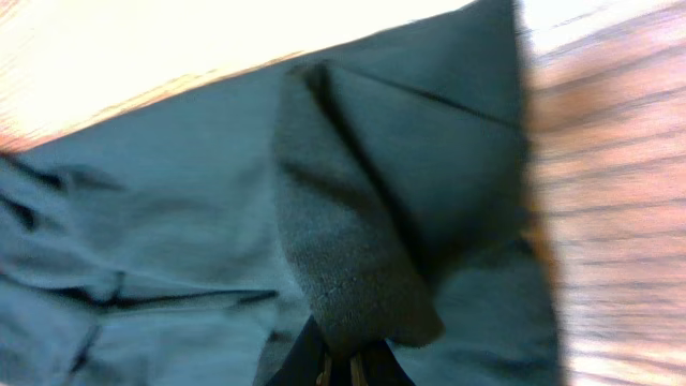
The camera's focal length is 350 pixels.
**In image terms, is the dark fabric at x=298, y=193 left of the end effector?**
yes

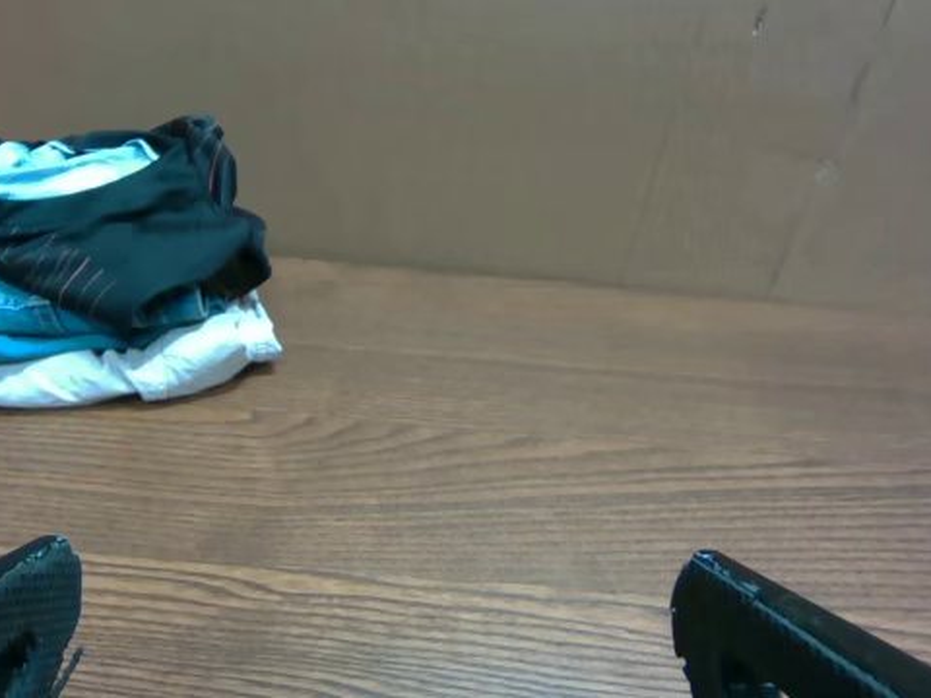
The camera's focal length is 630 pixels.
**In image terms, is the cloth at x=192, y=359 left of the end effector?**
yes

